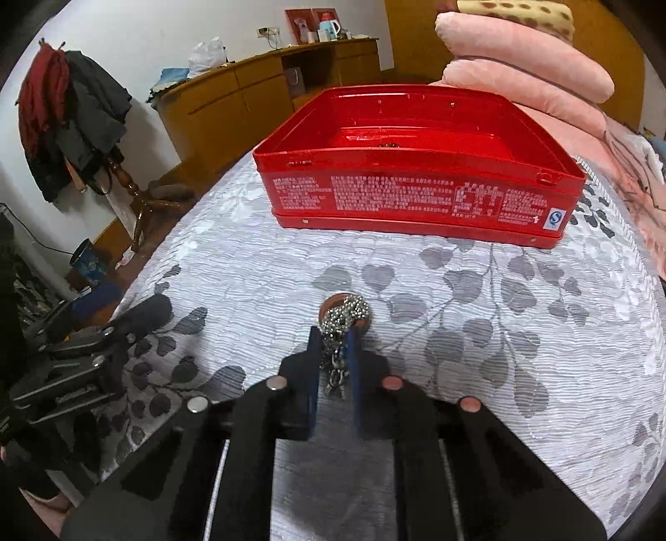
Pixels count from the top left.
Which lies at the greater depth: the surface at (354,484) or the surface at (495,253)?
surface at (495,253)
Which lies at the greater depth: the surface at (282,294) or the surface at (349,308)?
surface at (282,294)
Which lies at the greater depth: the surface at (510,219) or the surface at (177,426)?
surface at (510,219)
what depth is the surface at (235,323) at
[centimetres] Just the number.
15.7
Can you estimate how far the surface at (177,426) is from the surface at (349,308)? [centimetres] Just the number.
10.5
